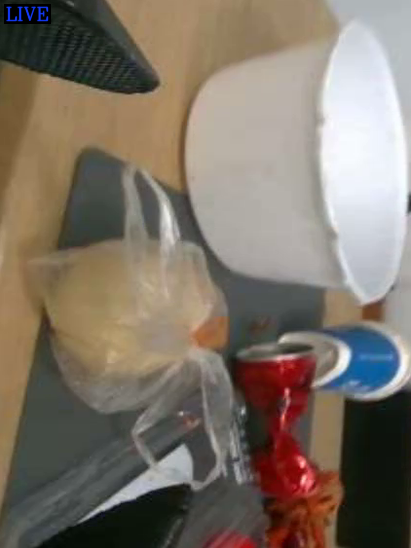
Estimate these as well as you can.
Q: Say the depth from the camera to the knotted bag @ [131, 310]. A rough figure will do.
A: 24 centimeters
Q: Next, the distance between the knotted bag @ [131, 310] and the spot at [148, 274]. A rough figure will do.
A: 2 centimeters
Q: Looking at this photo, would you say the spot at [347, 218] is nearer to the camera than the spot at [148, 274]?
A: no
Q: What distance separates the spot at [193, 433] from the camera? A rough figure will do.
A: 37 centimeters
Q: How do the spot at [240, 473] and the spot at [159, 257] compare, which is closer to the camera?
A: the spot at [159, 257]
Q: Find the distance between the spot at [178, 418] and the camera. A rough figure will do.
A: 35 centimeters
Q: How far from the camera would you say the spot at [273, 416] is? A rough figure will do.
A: 41 centimeters
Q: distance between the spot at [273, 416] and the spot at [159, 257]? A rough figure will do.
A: 22 centimeters
